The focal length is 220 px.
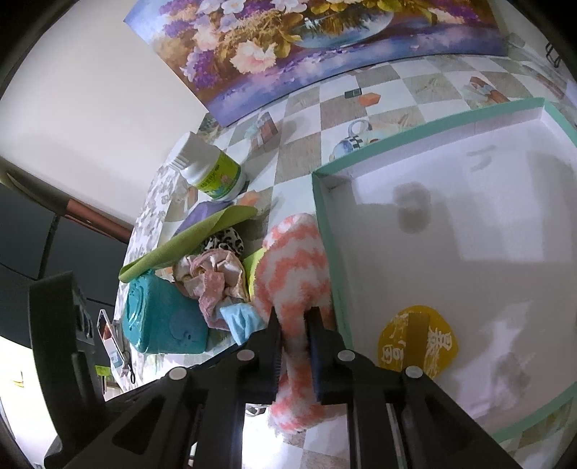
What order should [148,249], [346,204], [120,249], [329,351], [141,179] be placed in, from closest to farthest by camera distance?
[329,351] → [346,204] → [148,249] → [141,179] → [120,249]

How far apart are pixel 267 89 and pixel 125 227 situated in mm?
1458

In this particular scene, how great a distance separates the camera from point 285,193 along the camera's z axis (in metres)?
0.237

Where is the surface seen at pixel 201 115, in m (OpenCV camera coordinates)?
(-0.238, -0.363, 0.462)

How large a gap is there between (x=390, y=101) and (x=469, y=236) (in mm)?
183

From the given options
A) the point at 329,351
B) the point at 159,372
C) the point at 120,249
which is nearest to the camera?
the point at 329,351

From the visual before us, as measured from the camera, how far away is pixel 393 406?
61 millimetres

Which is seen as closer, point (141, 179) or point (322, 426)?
point (322, 426)

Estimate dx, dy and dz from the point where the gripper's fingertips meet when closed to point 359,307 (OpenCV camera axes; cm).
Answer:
(4.8, 0.3, 2.5)

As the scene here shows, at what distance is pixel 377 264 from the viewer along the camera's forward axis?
0.157 metres

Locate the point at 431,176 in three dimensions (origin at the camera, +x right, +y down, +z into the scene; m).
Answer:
(0.116, -0.064, 0.149)

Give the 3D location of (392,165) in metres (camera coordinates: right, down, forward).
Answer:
(0.089, -0.078, 0.171)

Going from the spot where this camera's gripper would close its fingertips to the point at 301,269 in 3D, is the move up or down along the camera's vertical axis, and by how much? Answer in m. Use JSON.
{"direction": "up", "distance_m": 0.029}

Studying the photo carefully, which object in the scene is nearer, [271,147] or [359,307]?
[359,307]

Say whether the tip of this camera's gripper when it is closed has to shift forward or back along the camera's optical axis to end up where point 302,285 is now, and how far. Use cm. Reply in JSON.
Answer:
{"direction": "back", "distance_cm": 2.0}

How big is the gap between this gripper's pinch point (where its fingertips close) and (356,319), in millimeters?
52

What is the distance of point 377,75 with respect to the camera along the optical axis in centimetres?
22.2

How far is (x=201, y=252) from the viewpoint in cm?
22.4

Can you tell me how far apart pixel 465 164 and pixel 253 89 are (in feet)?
1.200

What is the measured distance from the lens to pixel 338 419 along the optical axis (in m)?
0.133

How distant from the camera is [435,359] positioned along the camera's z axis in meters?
0.100

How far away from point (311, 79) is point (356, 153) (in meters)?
0.244

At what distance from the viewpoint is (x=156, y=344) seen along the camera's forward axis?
0.170 meters

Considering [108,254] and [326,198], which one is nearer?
[326,198]

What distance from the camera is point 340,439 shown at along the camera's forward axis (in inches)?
4.85

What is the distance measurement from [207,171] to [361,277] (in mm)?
207

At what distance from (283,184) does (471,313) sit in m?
0.222
